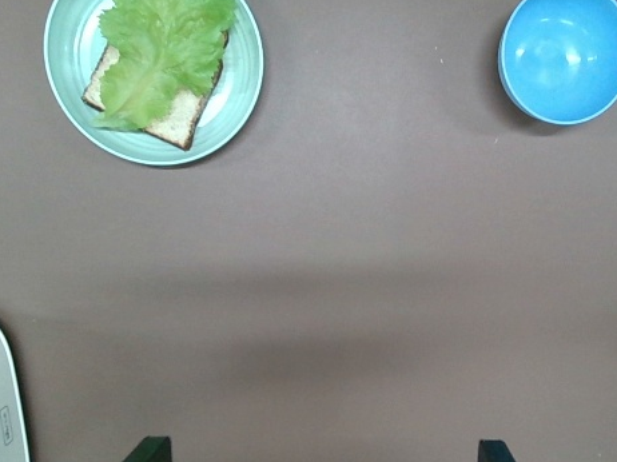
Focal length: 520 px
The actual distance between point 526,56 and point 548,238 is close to 19.4 centimeters.
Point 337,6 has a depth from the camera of 52.6 centimeters.
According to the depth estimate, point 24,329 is 56.0 centimeters from the camera.
